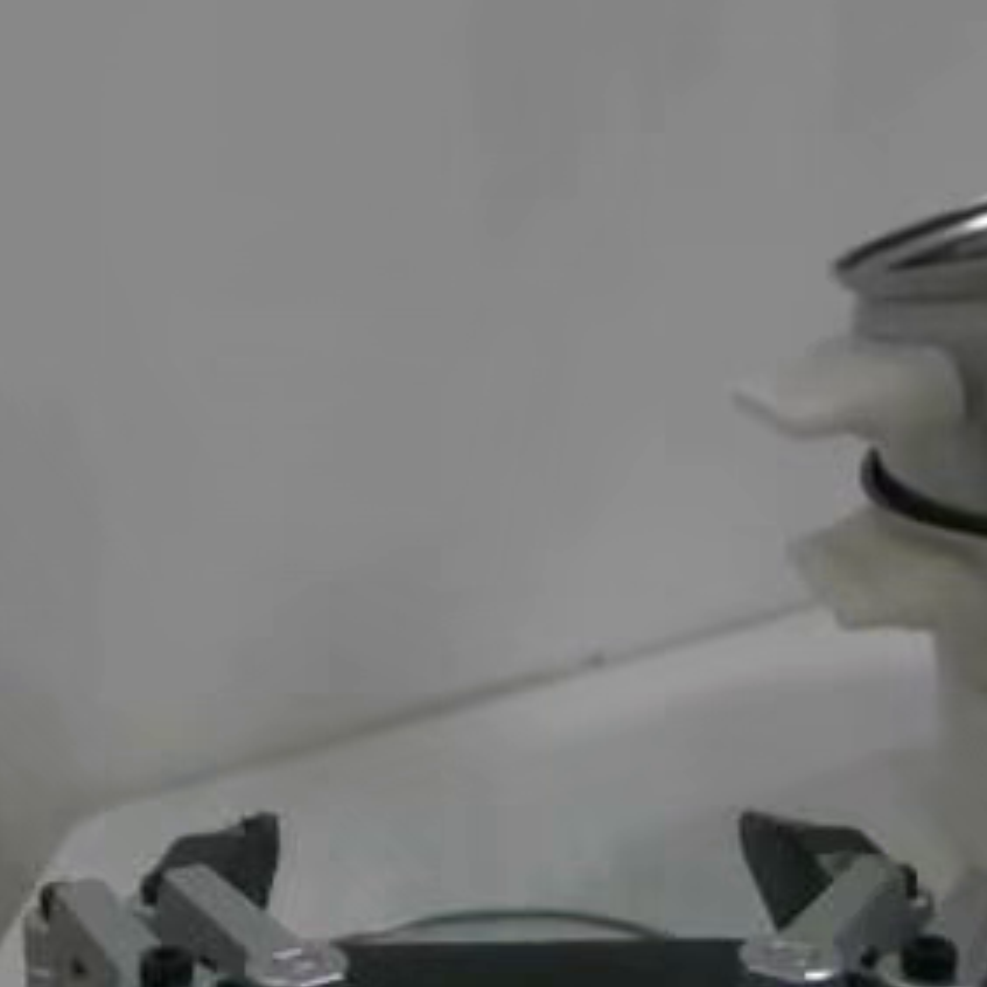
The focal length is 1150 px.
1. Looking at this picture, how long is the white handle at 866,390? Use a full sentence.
The span of the white handle at 866,390 along its longest direction is 0.057 m.
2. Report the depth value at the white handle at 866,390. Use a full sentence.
The distance between the lens and the white handle at 866,390 is 0.312 m.
